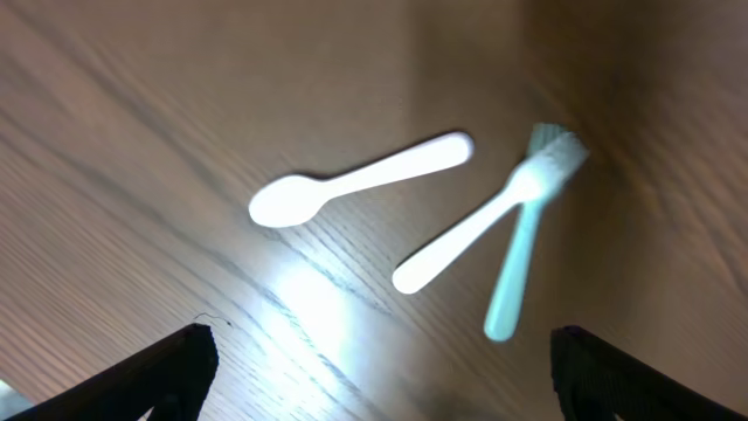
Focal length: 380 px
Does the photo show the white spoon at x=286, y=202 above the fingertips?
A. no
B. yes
B.
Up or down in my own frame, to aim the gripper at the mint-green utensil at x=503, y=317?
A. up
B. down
B.
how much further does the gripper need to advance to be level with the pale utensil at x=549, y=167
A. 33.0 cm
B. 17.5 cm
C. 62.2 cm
B.
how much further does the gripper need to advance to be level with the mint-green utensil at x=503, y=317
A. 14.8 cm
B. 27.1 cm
A.
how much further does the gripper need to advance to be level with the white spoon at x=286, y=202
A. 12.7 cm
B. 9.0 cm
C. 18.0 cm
C.
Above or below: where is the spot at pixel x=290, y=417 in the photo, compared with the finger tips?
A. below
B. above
A.
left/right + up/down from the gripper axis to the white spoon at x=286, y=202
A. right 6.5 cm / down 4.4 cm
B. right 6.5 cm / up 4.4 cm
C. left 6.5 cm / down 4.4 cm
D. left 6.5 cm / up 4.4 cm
C.
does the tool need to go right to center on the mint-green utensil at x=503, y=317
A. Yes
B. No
A.
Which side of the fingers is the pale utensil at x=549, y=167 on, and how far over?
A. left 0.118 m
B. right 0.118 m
B.
